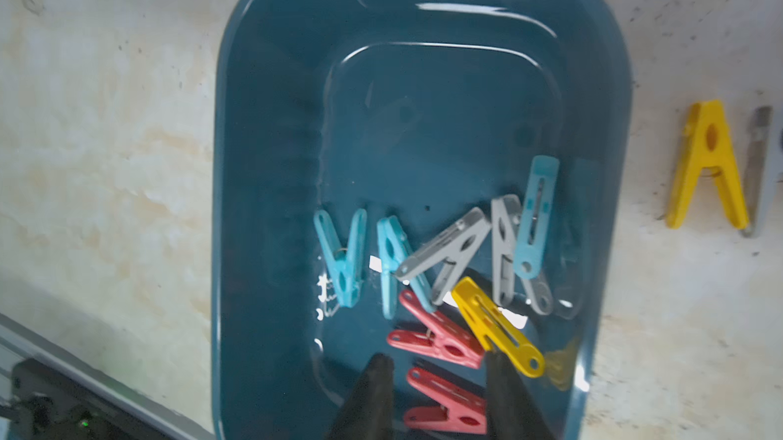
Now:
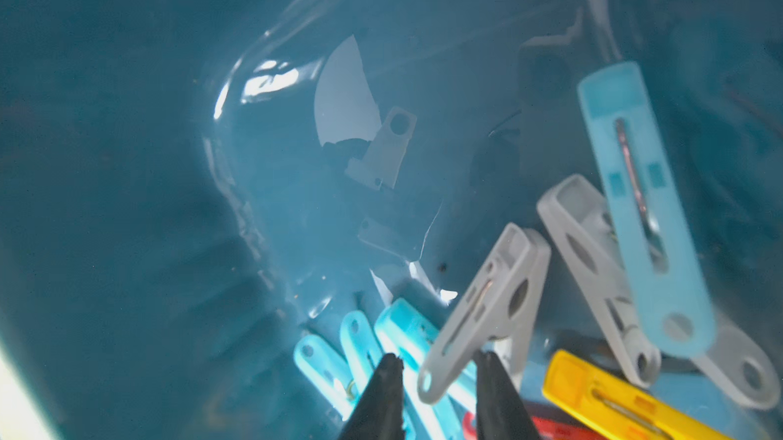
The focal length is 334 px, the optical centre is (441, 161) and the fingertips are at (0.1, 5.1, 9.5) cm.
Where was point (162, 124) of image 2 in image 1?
[321, 53]
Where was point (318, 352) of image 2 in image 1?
[325, 222]
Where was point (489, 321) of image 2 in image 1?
[449, 249]
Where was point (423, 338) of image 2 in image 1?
[402, 242]
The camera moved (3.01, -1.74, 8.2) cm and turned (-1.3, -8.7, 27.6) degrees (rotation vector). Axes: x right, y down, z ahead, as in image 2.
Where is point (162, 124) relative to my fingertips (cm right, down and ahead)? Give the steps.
Same point in image 1: (321, 53)
Lens distortion: small
Without the rotation = (321, 53) rotated by (1.3, 8.7, -27.6) degrees = (338, 104)
Parallax in x = 338 - 162 = 176 px
Pixels from centre = 338 - 441 = -103 px
Depth = (focal length · move right - pixels from centre · move ahead) / parallax = (334 · 3.01 - (-103) · 8.2) / 176 = (1005.34 - (-844.6)) / 176 = 1849.94 / 176 = 10.5 cm
Right of the camera = (x - centre x) · depth / focal length = (162 - 441) · 10.5 / 334 = -8.8 cm
Down from the camera = (y - centre y) · depth / focal length = (124 - 161) · 10.5 / 334 = -1.2 cm
From the fingertips = (right, down, depth) - fingertips = (-8.8, -1.2, 10.5) - (0.1, 5.1, 9.5) = (-8.9, -6.3, 1.0) cm
Is that point where the fingertips would close? no
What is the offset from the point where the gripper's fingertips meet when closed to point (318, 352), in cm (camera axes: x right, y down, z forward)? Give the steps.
Same point in image 1: (325, 222)
Lens distortion: small
Without the rotation = (325, 222) rotated by (1.3, 8.7, -27.6) degrees = (416, 246)
Parallax in y = 246 - 352 = -106 px
Pixels from centre = 246 - 161 = 85 px
Depth = (focal length · move down - pixels from centre · move ahead) / parallax = (334 · (-1.74) - 85 · 8.2) / (-106) = (-581.16 - 697) / (-106) = -1278.16 / (-106) = 12.1 cm
Right of the camera ≈ -4.5 cm
Down from the camera ≈ 6.4 cm
From the fingertips = (right, down, depth) - fingertips = (-4.5, 6.4, 12.1) - (0.1, 5.1, 9.5) = (-4.6, 1.3, 2.6) cm
Is that point where the fingertips would close? no
